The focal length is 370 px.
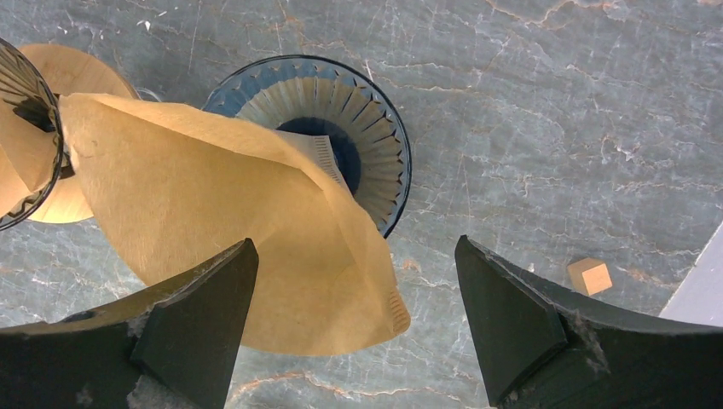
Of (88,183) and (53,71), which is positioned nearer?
(88,183)

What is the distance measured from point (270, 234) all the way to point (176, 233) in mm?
34

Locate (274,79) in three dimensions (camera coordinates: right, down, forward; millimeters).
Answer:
(-37, -55, 159)

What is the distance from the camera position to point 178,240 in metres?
0.132

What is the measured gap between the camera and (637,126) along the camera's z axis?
366mm

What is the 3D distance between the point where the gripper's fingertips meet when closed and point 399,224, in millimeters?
216

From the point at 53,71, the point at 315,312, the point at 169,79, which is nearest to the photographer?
the point at 315,312

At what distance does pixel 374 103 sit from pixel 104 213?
10.9 cm

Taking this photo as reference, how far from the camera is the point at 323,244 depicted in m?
0.151

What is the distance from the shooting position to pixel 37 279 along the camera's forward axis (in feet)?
1.142

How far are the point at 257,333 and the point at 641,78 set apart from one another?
42.4cm

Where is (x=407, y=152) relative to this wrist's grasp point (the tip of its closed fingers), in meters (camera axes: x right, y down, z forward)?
(0.022, -0.039, 0.007)

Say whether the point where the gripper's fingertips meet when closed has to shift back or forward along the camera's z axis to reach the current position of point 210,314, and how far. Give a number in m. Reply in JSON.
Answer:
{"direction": "back", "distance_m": 0.047}

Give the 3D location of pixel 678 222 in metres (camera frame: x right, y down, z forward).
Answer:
(0.330, 0.018, 0.378)

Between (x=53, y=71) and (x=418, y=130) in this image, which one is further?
(x=418, y=130)

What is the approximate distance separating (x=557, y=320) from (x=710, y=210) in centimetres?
44.4

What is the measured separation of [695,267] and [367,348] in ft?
1.161

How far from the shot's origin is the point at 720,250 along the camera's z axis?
38.4cm

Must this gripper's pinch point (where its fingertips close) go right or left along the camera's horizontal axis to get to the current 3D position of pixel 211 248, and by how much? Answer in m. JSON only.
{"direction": "left", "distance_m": 0.054}

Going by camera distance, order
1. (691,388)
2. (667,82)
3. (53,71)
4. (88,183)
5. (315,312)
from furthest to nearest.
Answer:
1. (667,82)
2. (53,71)
3. (315,312)
4. (88,183)
5. (691,388)

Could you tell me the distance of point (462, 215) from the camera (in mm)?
365

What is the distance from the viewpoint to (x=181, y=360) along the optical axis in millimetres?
87

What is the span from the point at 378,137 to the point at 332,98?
2.8cm

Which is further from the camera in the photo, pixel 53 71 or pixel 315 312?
pixel 53 71

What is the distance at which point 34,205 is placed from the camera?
0.610 feet

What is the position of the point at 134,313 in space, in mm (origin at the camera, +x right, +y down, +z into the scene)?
(-47, 22, 76)

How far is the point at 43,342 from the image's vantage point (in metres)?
0.049
